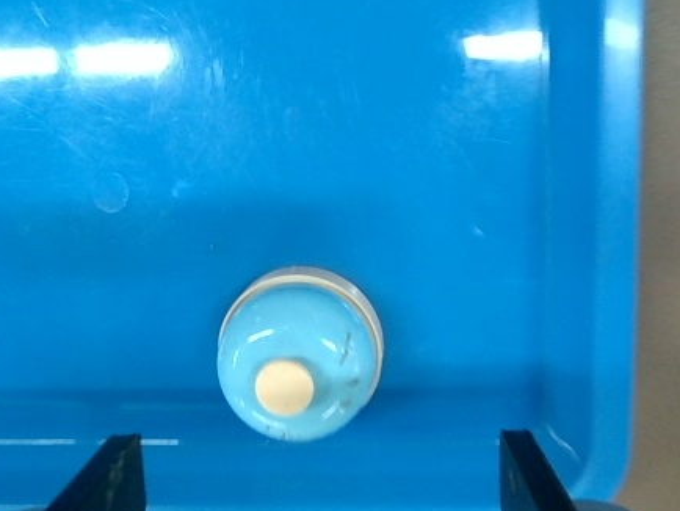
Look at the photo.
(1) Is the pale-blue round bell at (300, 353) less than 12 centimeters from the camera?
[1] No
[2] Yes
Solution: [1] No
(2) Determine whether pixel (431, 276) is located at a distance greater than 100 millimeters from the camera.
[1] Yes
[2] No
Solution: [1] Yes
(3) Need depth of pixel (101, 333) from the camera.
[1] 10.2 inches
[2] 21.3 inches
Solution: [1] 10.2 inches
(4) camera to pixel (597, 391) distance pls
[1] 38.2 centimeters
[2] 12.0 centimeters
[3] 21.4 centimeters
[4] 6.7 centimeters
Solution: [3] 21.4 centimeters
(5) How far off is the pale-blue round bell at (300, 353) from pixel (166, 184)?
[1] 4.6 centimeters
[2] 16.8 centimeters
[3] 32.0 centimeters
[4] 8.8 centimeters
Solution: [4] 8.8 centimeters
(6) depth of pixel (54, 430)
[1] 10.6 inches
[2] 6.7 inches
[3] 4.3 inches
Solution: [1] 10.6 inches
